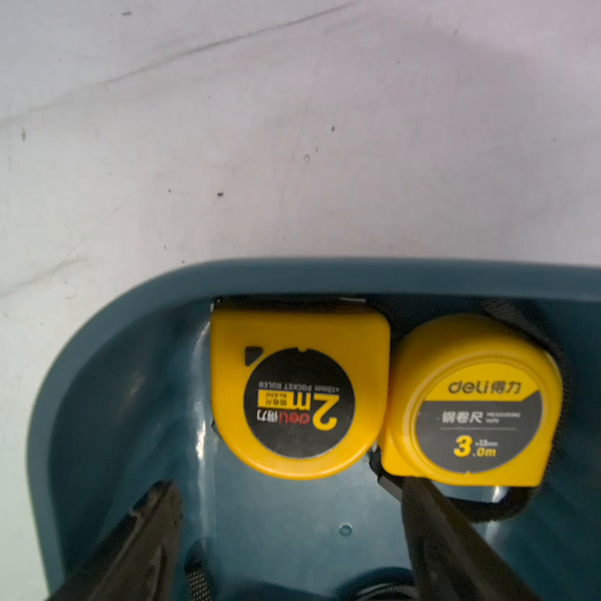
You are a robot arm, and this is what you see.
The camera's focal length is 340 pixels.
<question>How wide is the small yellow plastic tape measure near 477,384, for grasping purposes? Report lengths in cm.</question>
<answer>5.3 cm.</answer>
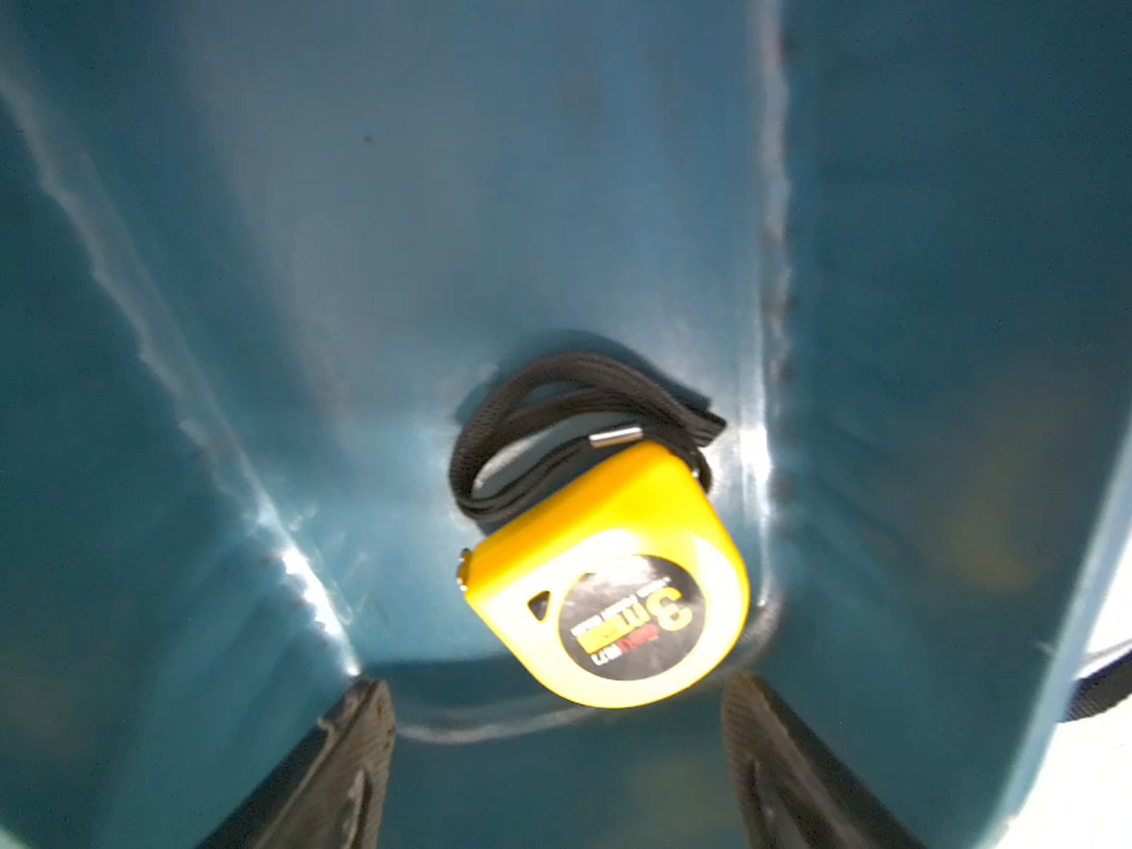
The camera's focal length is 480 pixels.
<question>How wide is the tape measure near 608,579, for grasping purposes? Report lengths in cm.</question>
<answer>5.3 cm.</answer>
